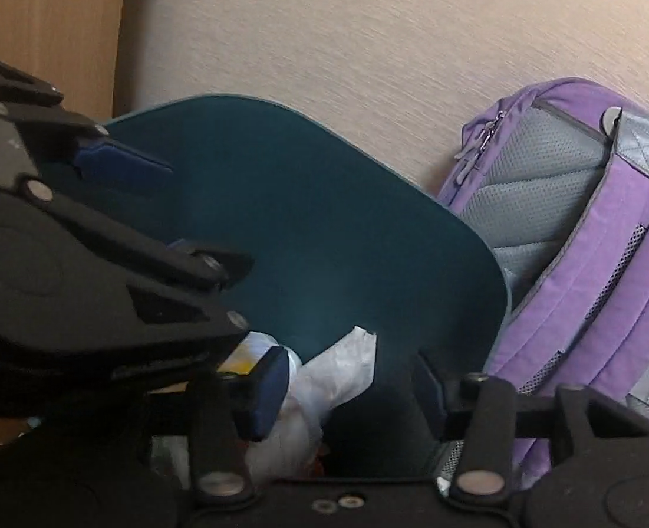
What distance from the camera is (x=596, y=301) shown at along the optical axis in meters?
0.31

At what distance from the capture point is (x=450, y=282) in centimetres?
25.9

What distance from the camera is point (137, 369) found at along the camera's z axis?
0.08m

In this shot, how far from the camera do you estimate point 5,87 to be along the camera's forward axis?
10.8 cm

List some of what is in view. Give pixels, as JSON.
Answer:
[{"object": "crumpled white plastic bag", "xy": [329, 373]}]

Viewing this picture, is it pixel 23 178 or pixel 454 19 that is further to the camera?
pixel 454 19

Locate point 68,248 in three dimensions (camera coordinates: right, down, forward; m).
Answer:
(-0.052, -0.003, 0.079)

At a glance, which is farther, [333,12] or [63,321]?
[333,12]

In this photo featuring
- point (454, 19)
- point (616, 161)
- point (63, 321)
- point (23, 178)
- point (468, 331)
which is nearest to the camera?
point (63, 321)

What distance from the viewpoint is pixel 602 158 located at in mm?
308

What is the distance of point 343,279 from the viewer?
12.47 inches

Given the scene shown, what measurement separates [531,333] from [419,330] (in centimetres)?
10.4

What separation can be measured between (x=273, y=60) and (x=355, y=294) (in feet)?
1.20

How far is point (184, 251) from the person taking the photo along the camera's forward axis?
130mm

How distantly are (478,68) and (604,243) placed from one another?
23.6cm

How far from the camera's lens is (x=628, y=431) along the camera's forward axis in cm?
6.7

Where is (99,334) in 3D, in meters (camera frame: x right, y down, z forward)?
(-0.039, 0.012, 0.069)
